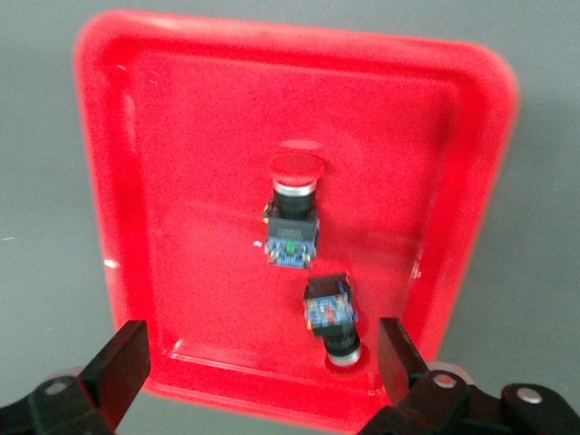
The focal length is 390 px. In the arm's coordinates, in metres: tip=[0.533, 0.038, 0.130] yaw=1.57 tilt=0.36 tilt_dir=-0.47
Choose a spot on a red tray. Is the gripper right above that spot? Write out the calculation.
Red tray: at (191, 100)
Going straight down, the gripper lands at: (302, 222)
Error right in the image: about -0.082 m
Error up in the image: about 0.077 m
Image right, in the arm's axes = (cos(yaw), sin(yaw)) = (cos(1.57), sin(1.57)) = (0.001, 1.000)
Image up, in the arm's axes = (-sin(yaw), cos(yaw)) = (-1.000, 0.001)
Move = error right * image right + error up * image up = -0.082 * (0.001, 1.000) + 0.077 * (-1.000, 0.001) = (-0.077, -0.082) m
New position = tip + move = (0.533, 0.038) + (-0.077, -0.082) = (0.456, -0.044) m
Length of the move = sqrt((-0.077)^2 + (-0.082)^2) = 0.112 m
Lined up (within 0.02 m)? 0.112 >= 0.02, so no
